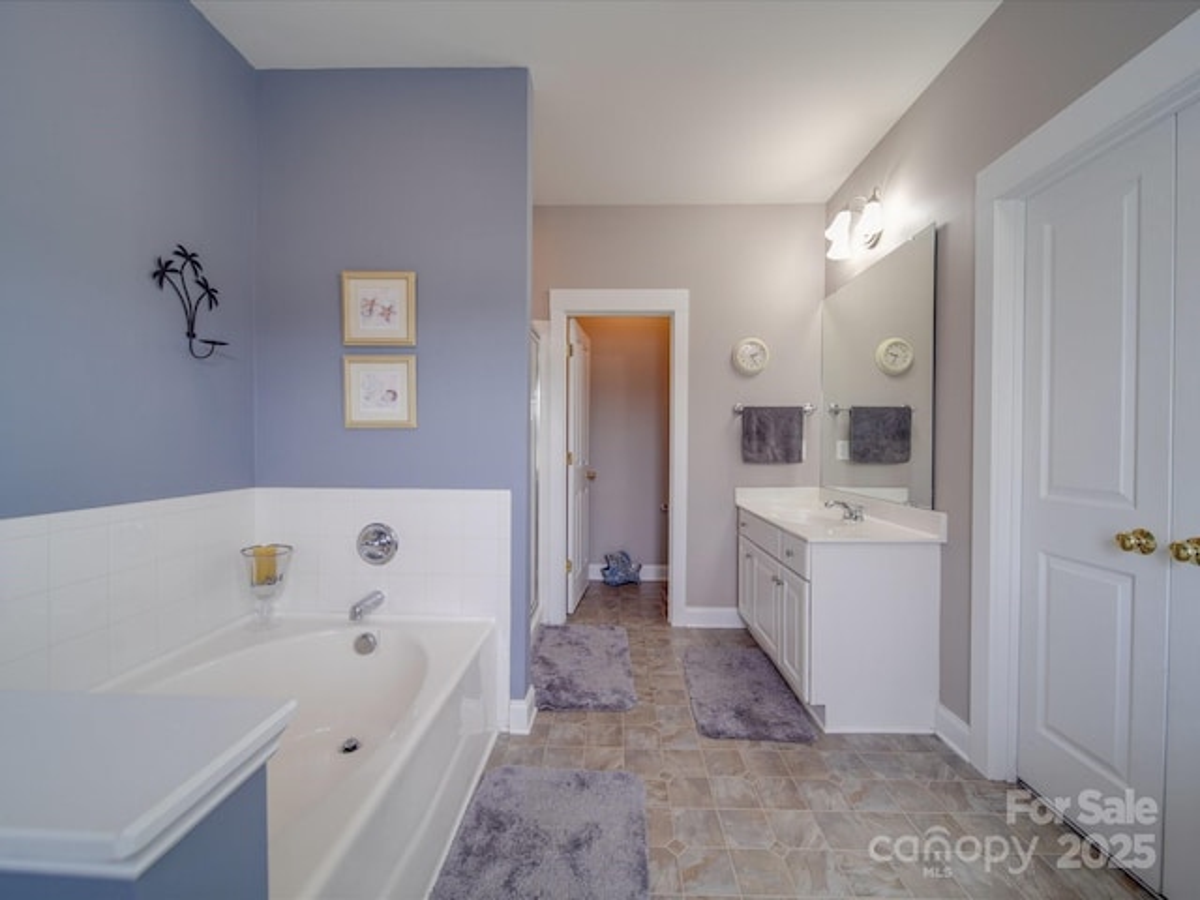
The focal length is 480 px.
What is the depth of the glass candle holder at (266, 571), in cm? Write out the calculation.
Edges: (267, 543), (266, 600)
Actual size ~ 21.5 cm
Size in pixels = sqrt((267 - 266)**2 + (600 - 543)**2) = 57 px
Distance = focal length * actual size / size in pixels = 480 * 21.5 / 57 = 181.1 cm
